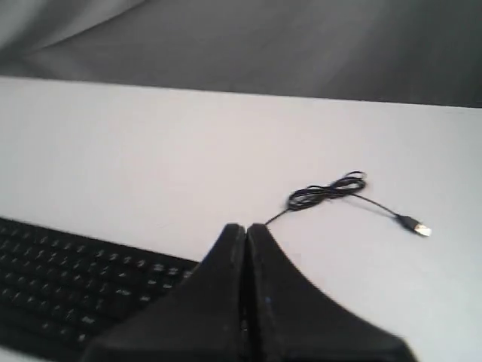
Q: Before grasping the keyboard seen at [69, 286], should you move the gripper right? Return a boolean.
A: False
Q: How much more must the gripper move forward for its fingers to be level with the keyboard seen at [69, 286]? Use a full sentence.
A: Along the gripper's pointing direction, the keyboard seen at [69, 286] lies ahead of the fingertips by 26.7 cm.
